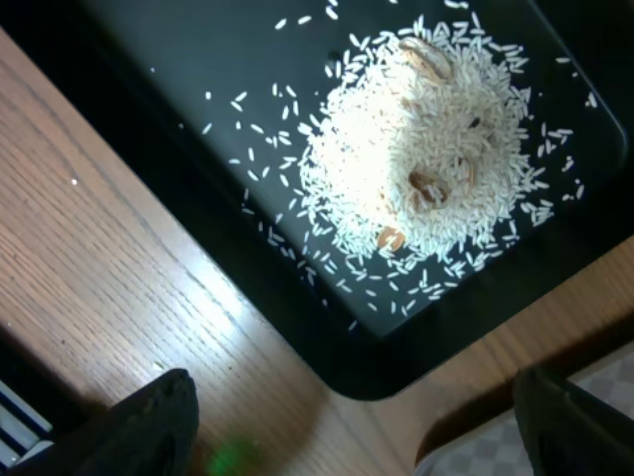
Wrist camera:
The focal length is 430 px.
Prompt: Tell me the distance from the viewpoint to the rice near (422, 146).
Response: Approx. 19.1 cm

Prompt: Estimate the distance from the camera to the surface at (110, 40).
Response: Approx. 21.4 cm

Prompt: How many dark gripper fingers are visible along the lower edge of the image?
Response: Two gripper fingers

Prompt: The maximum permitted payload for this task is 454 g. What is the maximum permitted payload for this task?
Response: The maximum permitted payload is 454 g.

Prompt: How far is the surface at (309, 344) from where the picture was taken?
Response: Approx. 20.4 cm

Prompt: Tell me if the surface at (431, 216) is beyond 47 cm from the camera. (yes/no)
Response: No

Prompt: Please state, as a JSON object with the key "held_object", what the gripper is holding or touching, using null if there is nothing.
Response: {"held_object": null}

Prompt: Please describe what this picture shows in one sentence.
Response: A black tray on a wooden surface contains a pile of white rice grains with a few brownish pieces mixed in, and dark gripper fingers are visible at the lower edge.

